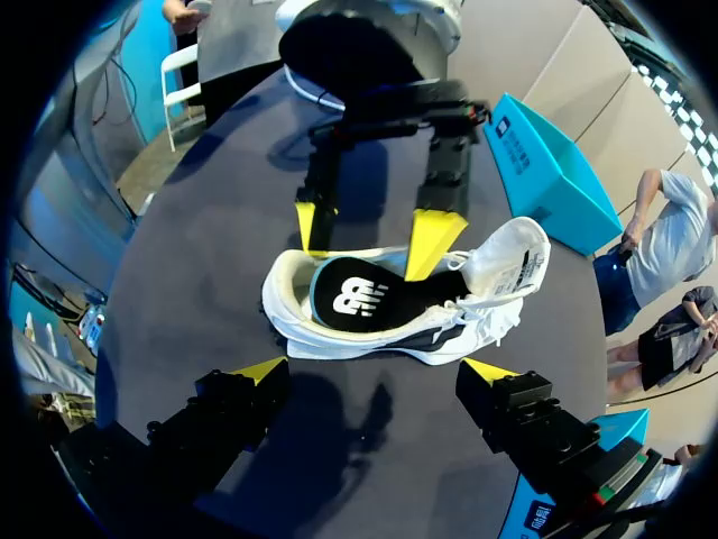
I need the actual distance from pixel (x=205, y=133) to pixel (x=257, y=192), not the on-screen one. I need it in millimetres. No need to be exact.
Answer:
around 249mm
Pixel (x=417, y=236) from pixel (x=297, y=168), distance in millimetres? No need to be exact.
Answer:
around 285mm
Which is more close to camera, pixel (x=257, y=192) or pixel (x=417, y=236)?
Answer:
pixel (x=417, y=236)
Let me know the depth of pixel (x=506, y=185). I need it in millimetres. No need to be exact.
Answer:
around 421mm
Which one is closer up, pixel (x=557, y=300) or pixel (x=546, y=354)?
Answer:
pixel (x=546, y=354)
